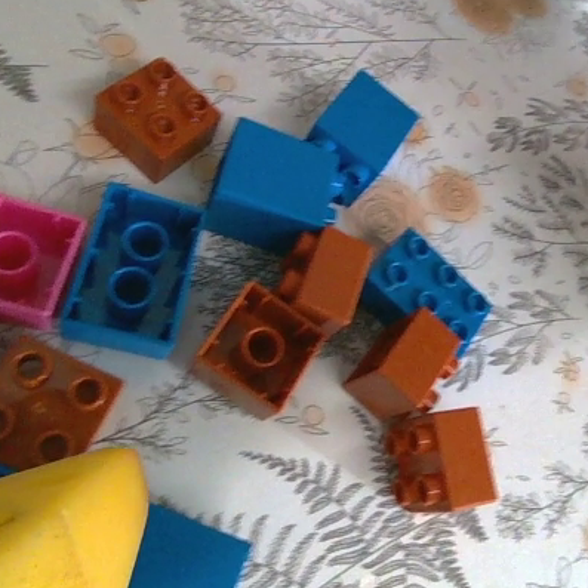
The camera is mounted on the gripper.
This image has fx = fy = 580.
**Question:** Should you shift left or right to be lined up with the pink lego?
A) left
B) right
**Answer:** A) left

**Question:** how far do I still have to push forward to be even with the pink lego
A) 82 millimeters
B) 124 millimeters
**Answer:** A) 82 millimeters

